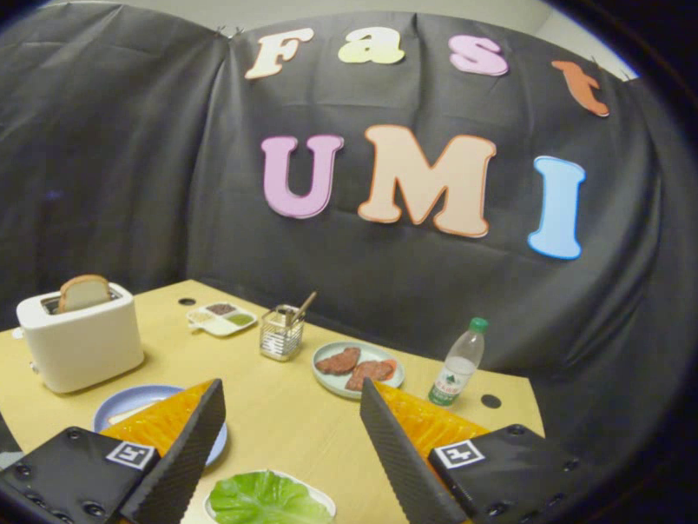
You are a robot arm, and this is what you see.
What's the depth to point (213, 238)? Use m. Around 1.029 m
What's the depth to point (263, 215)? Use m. Around 0.943 m
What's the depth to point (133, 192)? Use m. Around 0.790 m
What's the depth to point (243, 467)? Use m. Around 0.284 m
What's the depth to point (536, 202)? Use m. Around 0.656 m
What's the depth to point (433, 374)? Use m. Around 0.612 m
